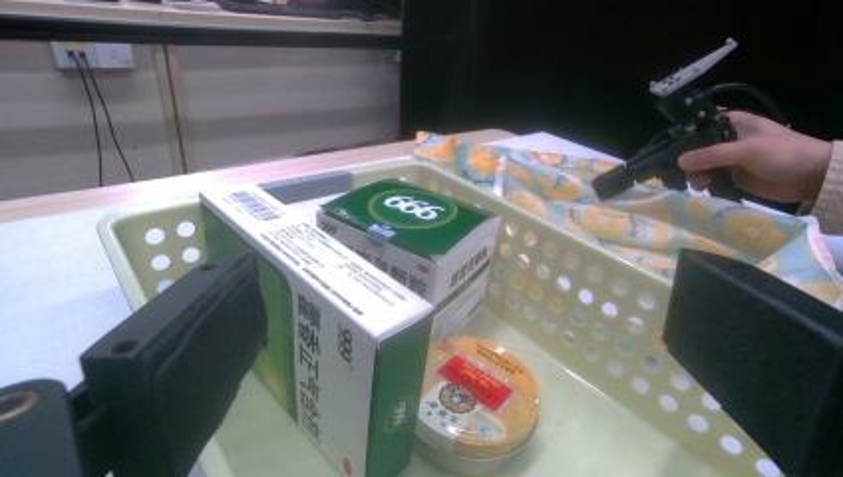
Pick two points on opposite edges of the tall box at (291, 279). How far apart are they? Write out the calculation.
Real size ≈ 14.8 cm
Edges: (216, 191), (415, 424)
Apparent size = √((415 - 216)² + (424 - 191)²) = 306 px
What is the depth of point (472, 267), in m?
0.261
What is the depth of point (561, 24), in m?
1.095
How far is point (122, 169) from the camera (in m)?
1.338
